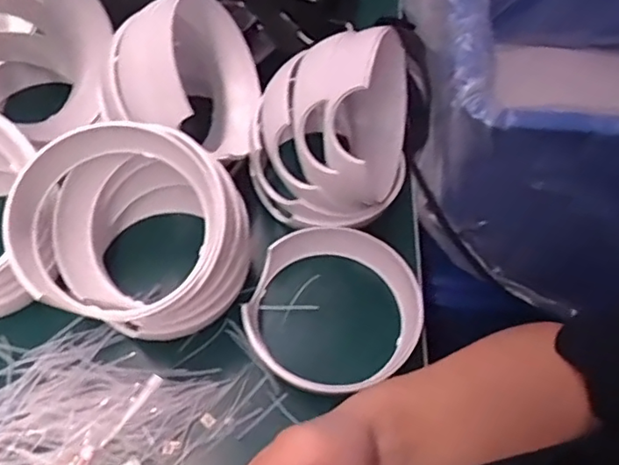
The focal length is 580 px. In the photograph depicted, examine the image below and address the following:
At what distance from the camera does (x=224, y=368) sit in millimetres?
384

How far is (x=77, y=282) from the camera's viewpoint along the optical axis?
0.365 m

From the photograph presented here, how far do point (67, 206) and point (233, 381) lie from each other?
15.3 cm

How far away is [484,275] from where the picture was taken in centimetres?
49.0

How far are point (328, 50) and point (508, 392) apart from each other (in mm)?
244

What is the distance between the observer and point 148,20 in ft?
1.268

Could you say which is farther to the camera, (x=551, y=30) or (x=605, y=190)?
(x=551, y=30)

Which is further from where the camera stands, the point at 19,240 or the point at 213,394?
the point at 213,394

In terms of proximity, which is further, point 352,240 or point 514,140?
point 352,240

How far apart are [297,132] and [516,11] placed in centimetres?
52.1

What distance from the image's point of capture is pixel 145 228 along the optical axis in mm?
453

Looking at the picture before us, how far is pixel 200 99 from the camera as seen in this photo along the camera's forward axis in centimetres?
51.2

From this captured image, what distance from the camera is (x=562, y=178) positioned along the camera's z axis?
15.89 inches

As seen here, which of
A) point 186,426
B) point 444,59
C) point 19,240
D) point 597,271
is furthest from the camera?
point 597,271

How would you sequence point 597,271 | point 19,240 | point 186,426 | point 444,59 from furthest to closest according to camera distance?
point 597,271, point 444,59, point 186,426, point 19,240

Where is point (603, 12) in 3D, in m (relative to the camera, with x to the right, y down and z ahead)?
(0.392, -0.293, 0.779)

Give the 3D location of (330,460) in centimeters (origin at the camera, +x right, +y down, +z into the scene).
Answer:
(0.8, 8.4, 21.7)

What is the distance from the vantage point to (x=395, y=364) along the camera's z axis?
1.298ft

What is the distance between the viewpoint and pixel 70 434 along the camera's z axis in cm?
35.7

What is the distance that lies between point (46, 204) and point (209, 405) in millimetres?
161

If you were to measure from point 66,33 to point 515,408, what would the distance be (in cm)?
42.3

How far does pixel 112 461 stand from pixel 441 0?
0.392 m

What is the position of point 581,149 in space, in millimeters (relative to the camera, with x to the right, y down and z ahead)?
(177, -54, 379)
